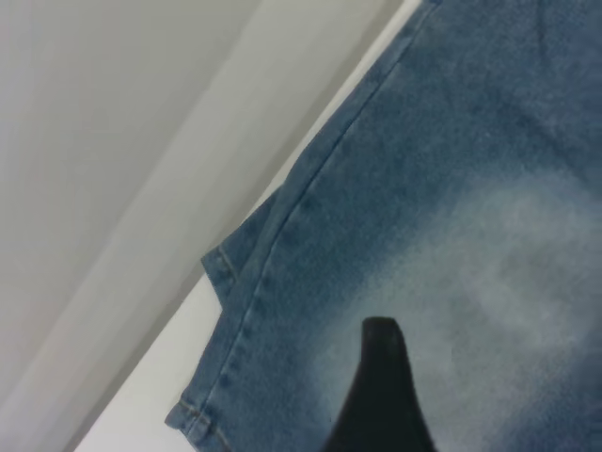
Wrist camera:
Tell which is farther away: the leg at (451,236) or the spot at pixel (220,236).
spot at pixel (220,236)
